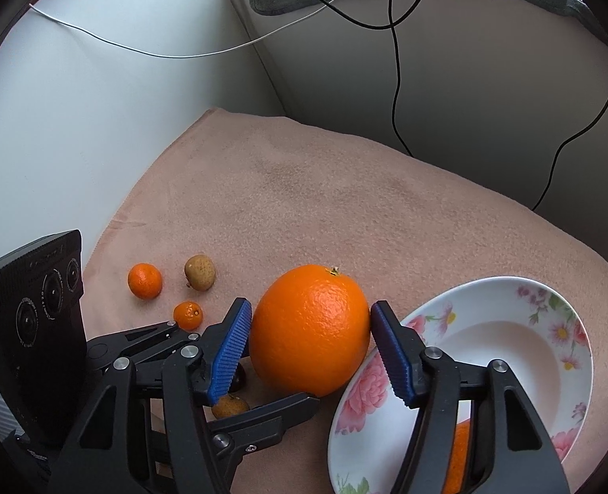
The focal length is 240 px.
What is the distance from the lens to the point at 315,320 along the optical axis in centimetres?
10.2

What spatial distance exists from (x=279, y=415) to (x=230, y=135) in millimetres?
307

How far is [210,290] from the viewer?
0.657 feet

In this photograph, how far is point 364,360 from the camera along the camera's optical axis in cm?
11.3

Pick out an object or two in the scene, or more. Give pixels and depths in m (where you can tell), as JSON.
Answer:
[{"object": "pink cloth", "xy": [327, 198], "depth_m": 0.197}, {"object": "smaller orange", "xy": [458, 459]}, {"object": "white floral bowl", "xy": [501, 348], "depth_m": 0.105}, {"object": "big orange", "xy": [310, 329], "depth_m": 0.101}]

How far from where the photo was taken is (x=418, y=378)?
0.066 m

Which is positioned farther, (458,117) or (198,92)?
(198,92)

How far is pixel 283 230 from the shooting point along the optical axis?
0.197 m

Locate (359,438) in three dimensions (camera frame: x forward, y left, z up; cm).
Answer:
(10.1, -3.0, -10.6)

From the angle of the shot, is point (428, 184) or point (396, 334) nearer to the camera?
point (396, 334)

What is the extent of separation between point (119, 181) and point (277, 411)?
0.370 meters

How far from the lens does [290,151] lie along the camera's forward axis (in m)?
0.236

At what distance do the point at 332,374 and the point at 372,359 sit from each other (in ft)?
0.079

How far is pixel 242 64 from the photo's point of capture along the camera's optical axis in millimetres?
338

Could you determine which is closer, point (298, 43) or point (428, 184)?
point (428, 184)

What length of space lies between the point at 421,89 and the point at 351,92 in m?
0.117

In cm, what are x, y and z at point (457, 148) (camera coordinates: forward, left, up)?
(27.3, -21.5, 13.8)

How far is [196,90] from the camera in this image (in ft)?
1.009
